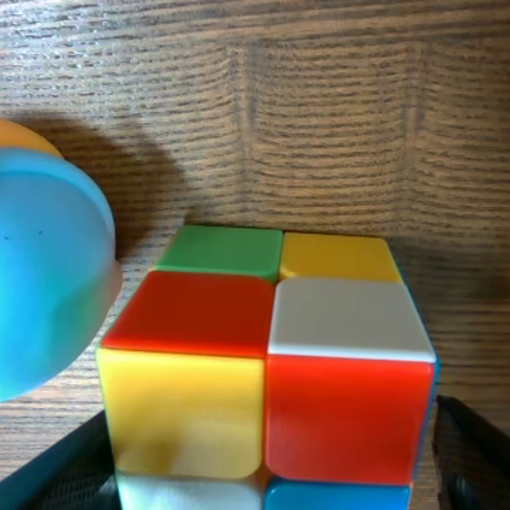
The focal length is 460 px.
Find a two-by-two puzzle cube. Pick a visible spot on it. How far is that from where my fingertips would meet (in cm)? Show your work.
Where the fingertips would meet: at (288, 418), depth ≈ 9.5 cm
Two-by-two puzzle cube: at (268, 377), depth ≈ 6.6 cm
Forward = object depth - fingertip depth = 6.6 - 9.5 = -2.9 cm
Right of the fingertips ≈ -0.3 cm
Down from the fingertips ≈ -1.6 cm
Distance = sqrt(forward^2 + right^2 + down^2) = sqrt((-2.9)^2 + (-0.3)^2 + (-1.6)^2) = 3.3 cm
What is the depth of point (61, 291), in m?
0.079
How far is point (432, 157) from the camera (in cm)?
10.2
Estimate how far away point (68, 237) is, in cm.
8.0
